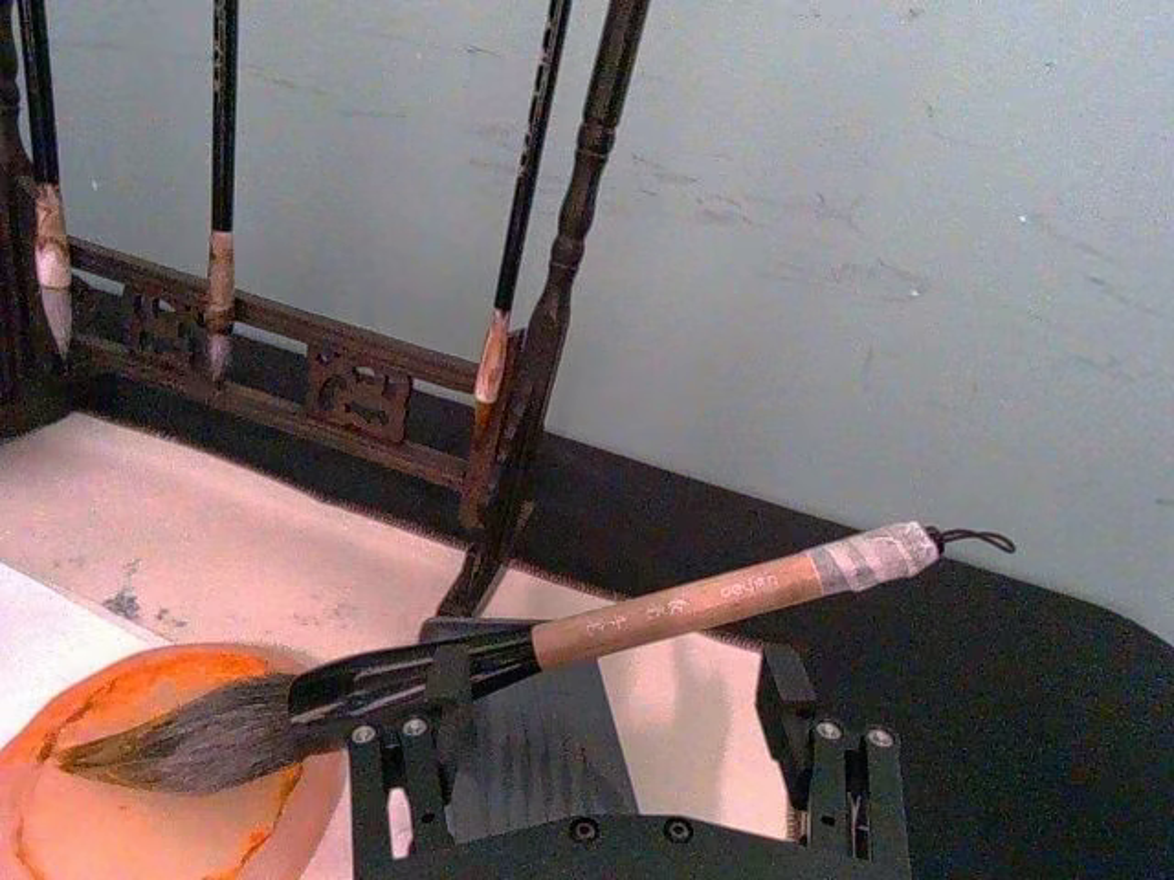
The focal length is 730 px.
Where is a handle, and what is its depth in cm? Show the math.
Position in the image: (874, 558)
Opposite edges: (535, 653), (934, 541)
Apparent span = √((934 − 535)² + (653 − 541)²) = 414 px
True span ≈ 11.3 cm
Depth = focal length × true span ÷ apparent span = 730 × 11.3 ÷ 414 = 19.9 cm
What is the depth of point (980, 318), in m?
0.41
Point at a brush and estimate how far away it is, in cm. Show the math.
Position in the image: (250, 728)
Opposite edges: (90, 777), (924, 526)
Apparent span = √((924 − 90)² + (777 − 526)²) = 871 px
True span ≈ 24.6 cm
Depth = focal length × true span ÷ apparent span = 730 × 24.6 ÷ 871 = 20.6 cm
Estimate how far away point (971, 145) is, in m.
0.37
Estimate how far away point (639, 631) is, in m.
0.20
